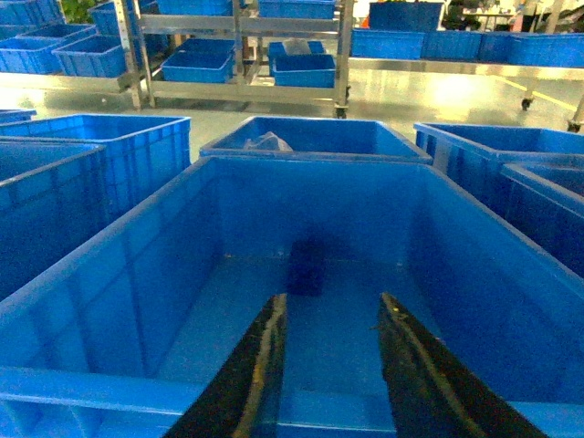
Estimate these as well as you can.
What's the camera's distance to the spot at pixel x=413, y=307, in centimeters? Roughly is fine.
roughly 46 cm
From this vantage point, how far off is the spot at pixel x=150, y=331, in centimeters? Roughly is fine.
roughly 33 cm
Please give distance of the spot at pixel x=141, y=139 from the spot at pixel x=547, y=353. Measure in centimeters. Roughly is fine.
roughly 72 cm
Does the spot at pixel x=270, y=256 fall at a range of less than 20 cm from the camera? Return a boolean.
false
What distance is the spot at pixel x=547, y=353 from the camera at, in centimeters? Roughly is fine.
roughly 23 cm
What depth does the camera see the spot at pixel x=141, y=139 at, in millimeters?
roughly 715 mm
